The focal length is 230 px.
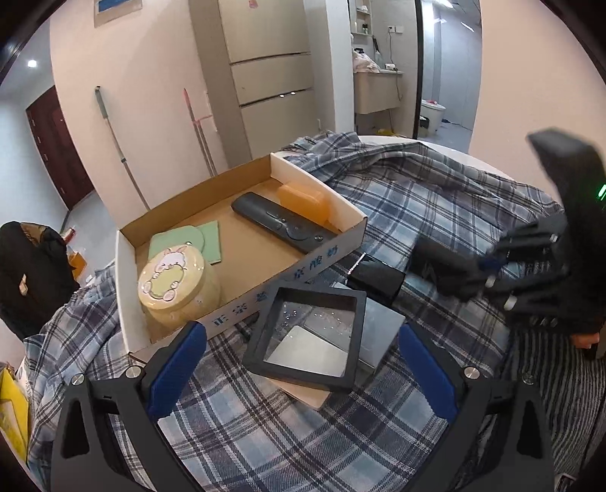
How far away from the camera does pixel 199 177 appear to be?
4.930 feet

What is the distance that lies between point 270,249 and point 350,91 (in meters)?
1.802

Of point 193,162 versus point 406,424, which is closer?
point 406,424

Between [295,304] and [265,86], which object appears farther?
[265,86]

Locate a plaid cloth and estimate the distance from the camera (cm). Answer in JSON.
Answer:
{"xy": [378, 204], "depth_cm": 28.7}

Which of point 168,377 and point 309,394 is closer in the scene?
point 168,377

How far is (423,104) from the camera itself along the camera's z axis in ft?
7.152

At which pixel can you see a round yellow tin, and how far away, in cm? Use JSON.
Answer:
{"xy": [172, 284], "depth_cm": 16.3}

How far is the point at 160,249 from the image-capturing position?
0.245 meters

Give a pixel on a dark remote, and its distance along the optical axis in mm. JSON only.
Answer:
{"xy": [280, 223], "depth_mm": 251}

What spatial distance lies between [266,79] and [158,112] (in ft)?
2.338

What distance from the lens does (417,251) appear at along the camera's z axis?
0.169 metres

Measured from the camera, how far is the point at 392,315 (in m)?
0.163

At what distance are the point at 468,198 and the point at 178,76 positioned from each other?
1628mm

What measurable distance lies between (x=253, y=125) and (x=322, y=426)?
52.20 inches

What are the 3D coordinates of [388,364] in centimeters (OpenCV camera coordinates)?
(6.5, 8.3, 15.5)

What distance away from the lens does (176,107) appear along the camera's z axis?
1.102m

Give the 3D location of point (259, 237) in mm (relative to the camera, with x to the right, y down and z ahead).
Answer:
(-49, -21, 259)

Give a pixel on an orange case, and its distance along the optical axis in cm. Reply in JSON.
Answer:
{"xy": [303, 200], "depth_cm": 24.7}

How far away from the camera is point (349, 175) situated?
0.332 m

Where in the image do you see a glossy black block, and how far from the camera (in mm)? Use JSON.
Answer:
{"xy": [374, 280], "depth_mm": 175}

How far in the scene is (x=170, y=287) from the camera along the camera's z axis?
0.161 metres

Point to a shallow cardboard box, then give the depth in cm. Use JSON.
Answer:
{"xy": [325, 260], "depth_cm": 21.1}
